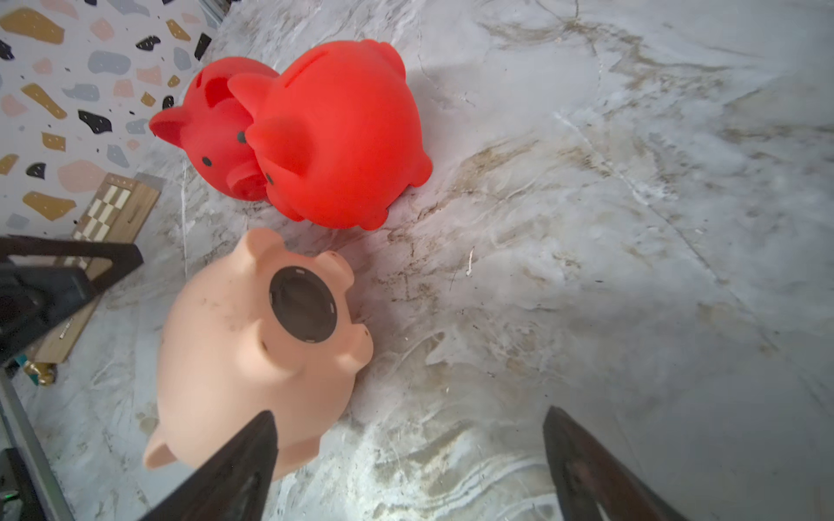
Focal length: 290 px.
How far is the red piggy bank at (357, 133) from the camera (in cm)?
17.9
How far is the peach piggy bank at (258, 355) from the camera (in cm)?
13.8
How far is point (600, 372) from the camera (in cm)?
14.9
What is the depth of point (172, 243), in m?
0.367
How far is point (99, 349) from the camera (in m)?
0.353
